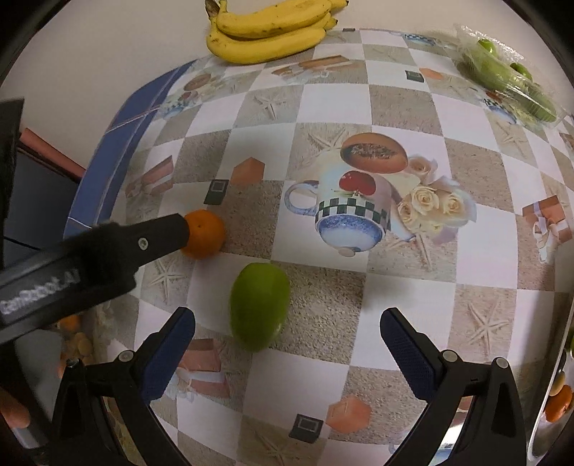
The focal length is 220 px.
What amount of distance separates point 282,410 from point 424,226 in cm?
16.3

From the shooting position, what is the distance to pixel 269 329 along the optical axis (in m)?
0.118

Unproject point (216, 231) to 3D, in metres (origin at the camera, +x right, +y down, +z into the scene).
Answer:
(-0.050, -0.010, 0.151)

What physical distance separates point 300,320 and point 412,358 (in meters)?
0.081

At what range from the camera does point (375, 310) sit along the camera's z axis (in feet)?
0.420

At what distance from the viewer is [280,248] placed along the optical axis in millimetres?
155

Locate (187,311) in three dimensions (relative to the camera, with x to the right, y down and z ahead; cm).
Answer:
(-4.8, 3.2, 9.7)

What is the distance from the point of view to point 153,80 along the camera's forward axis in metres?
0.345

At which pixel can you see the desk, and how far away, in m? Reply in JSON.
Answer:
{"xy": [412, 286], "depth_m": 0.124}

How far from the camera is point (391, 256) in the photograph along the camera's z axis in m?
0.132

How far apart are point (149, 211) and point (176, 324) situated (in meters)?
0.174

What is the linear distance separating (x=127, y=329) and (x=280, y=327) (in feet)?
0.602

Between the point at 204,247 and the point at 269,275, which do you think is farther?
the point at 204,247

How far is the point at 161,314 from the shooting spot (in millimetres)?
171

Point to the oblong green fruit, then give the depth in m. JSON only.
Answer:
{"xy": [259, 305], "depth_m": 0.118}

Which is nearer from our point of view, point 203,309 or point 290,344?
point 290,344

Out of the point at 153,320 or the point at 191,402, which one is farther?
the point at 153,320

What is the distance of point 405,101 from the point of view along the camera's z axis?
15.2 centimetres

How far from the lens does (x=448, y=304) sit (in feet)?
0.373
